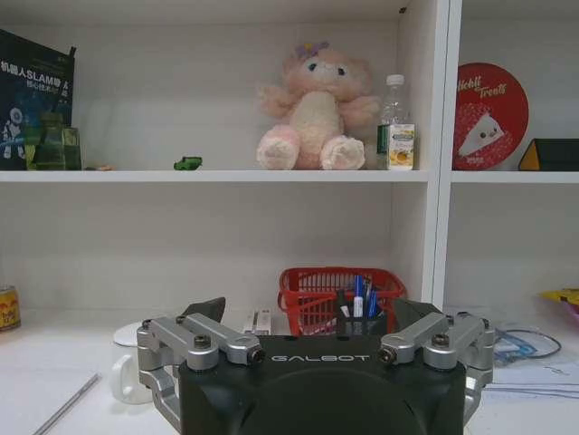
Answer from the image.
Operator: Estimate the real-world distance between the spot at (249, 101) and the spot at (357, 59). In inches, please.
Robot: 10.1 inches
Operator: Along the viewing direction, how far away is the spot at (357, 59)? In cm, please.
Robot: 75.4 centimetres
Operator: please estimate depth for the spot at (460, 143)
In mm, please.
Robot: 744 millimetres
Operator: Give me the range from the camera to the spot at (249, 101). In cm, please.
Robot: 81.9 centimetres
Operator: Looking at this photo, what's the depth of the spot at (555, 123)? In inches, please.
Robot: 31.6 inches
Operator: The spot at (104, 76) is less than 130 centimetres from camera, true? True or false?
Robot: True
